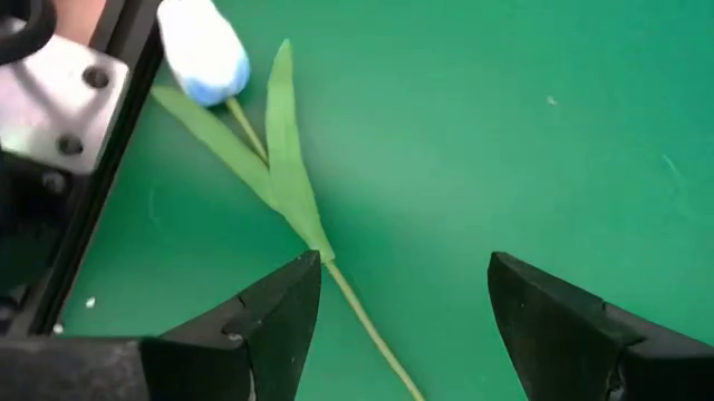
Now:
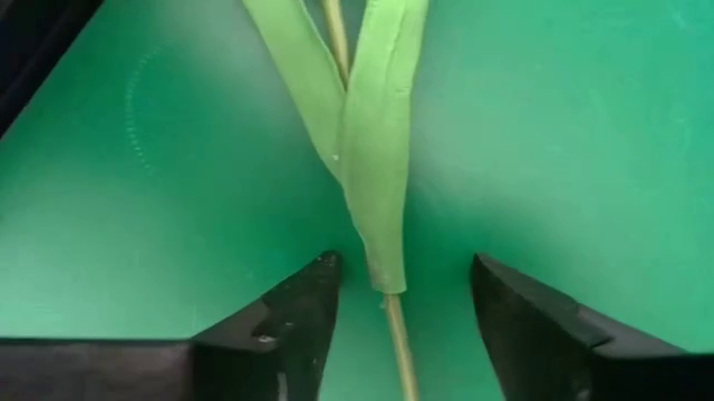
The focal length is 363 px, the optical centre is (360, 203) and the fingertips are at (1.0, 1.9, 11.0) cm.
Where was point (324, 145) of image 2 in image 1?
[267, 196]
